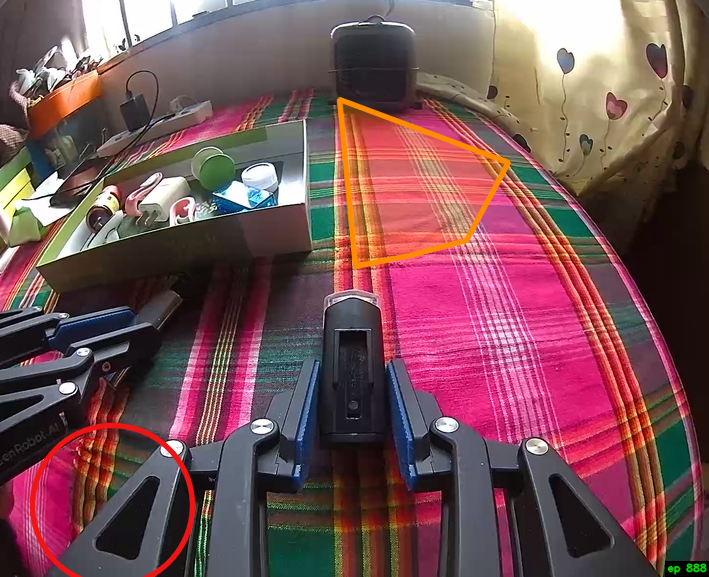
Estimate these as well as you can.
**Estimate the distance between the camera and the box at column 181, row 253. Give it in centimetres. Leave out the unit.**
16.5

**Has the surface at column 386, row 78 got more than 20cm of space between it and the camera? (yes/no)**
Yes

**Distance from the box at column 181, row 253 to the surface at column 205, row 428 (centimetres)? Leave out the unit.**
10.7

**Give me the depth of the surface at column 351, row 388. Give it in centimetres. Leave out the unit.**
10.5

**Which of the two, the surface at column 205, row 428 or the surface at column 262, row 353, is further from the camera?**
surface at column 262, row 353

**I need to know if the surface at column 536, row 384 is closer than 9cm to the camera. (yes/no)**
No

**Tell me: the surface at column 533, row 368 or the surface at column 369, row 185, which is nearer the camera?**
surface at column 533, row 368

